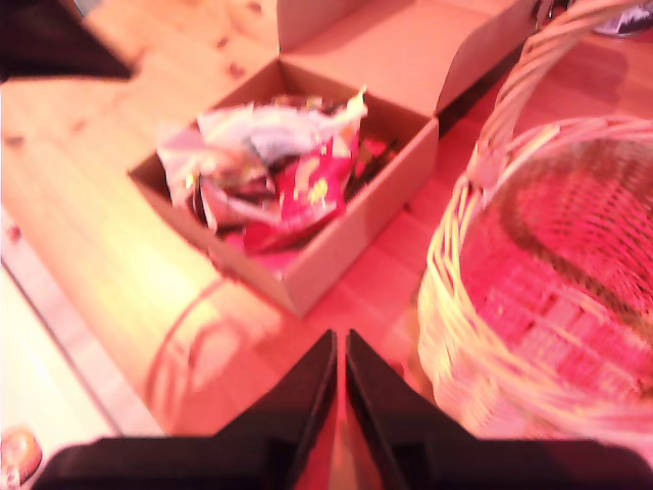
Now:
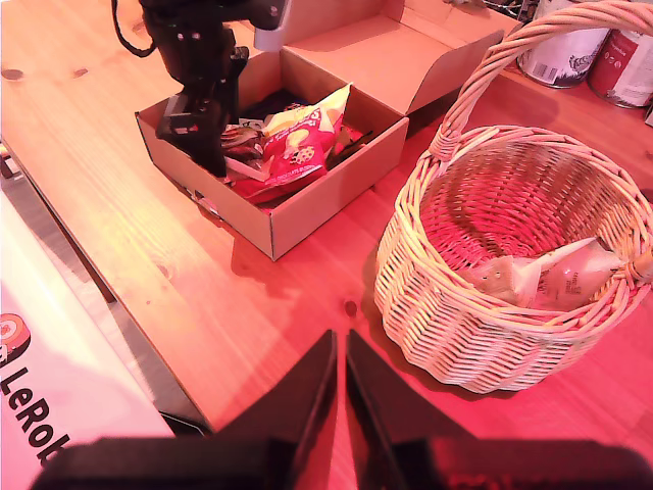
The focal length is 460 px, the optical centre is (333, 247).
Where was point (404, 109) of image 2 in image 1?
[431, 108]
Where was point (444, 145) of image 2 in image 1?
[485, 168]
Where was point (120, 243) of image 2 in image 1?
[131, 321]
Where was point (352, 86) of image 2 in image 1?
[366, 93]
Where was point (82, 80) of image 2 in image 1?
[82, 134]
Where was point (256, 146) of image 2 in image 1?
[265, 183]
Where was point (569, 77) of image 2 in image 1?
[638, 20]
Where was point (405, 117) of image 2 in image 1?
[433, 119]
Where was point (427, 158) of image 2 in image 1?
[464, 186]
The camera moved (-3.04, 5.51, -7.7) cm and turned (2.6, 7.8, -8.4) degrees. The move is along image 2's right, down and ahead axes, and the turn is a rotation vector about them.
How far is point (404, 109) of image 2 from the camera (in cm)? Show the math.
Same point in image 1: (431, 108)
Lens distortion: small
Corrected for the turn = (431, 108) rotated by (-2.6, -7.8, 8.4) degrees = (383, 144)
Parallax in y = 144 - 109 = 35 px
Pixels from centre = 144 - 247 = -103 px
Depth = (focal length × move down - pixels from centre × move ahead) / parallax = (460 × 5.51 - (-103) × (-7.7)) / 35 = (2534.6 - 793.1) / 35 = 1741.5 / 35 = 49.8 cm
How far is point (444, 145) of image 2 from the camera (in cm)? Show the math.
Same point in image 1: (485, 168)
Lens distortion: small
Corrected for the turn = (485, 168) rotated by (-2.6, -7.8, 8.4) degrees = (426, 209)
Parallax in y = 209 - 145 = 64 px
Pixels from centre = 209 - 247 = -38 px
Depth = (focal length × move down - pixels from centre × move ahead) / parallax = (460 × 5.51 - (-38) × (-7.7)) / 64 = (2534.6 - 292.6) / 64 = 2242 / 64 = 35.0 cm
